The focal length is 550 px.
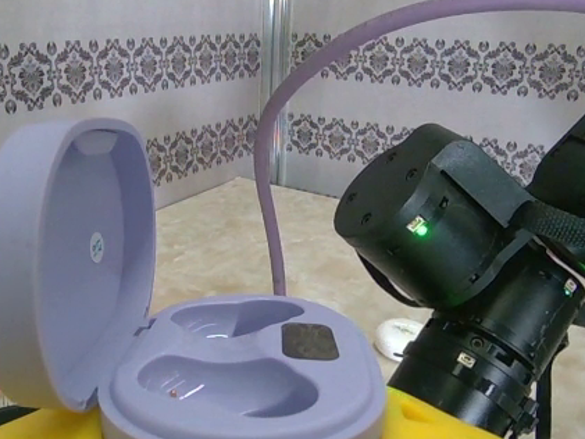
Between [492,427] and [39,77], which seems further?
[39,77]

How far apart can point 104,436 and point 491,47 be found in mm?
806

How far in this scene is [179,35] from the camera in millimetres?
745

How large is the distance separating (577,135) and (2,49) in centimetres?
51.1

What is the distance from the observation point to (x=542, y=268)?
10.54 inches

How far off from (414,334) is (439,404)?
219 mm

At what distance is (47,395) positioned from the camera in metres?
0.066

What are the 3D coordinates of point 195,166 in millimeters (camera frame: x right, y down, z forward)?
(-150, -82, 831)

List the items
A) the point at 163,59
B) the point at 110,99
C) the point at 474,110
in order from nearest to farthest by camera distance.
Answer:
the point at 110,99 → the point at 163,59 → the point at 474,110

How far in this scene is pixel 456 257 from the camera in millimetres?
245

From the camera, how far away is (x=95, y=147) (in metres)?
0.087

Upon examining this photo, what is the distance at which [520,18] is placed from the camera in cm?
74.8

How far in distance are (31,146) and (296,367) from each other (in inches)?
1.91

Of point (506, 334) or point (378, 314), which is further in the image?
point (378, 314)

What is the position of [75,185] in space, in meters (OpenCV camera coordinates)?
(-0.035, -0.006, 0.085)

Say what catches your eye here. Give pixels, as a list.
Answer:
- lavender charging case [245, 410]

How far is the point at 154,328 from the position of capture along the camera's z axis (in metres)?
0.094

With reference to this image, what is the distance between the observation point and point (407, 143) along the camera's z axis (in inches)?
10.47
